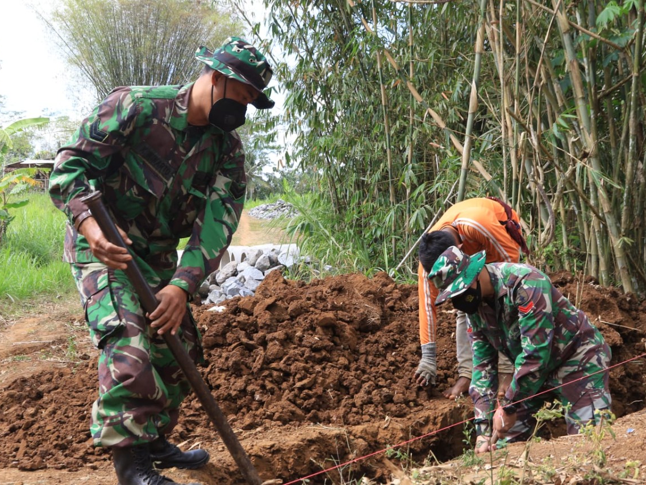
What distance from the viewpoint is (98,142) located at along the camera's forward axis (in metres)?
2.17

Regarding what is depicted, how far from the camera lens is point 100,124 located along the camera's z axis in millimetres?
2178

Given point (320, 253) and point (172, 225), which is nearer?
point (172, 225)

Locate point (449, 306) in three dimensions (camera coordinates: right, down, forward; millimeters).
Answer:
(942, 475, 4686)

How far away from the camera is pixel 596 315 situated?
4200mm

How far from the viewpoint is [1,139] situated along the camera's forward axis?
7.78m

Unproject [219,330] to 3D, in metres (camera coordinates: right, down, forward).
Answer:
(-0.65, 0.55, 3.94)

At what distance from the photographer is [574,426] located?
10.2 ft

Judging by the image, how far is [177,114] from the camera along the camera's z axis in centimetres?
230

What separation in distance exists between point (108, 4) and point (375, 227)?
11792 mm

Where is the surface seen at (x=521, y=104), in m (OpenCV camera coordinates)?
(1.44, -1.00, 4.55)

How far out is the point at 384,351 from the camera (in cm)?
412

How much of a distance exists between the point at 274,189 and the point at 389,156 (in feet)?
48.2

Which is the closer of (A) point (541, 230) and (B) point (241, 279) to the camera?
(A) point (541, 230)

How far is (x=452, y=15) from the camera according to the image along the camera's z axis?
4884 mm

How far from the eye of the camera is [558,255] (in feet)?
15.7

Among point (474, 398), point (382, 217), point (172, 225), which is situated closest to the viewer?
point (172, 225)

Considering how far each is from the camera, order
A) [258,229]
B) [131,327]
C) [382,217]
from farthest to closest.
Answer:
1. [258,229]
2. [382,217]
3. [131,327]

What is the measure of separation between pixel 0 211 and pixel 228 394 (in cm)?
580

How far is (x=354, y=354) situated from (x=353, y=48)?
9.43 ft

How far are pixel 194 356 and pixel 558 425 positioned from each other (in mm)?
2391

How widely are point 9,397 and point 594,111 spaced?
156 inches

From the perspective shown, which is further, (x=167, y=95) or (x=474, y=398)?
(x=474, y=398)
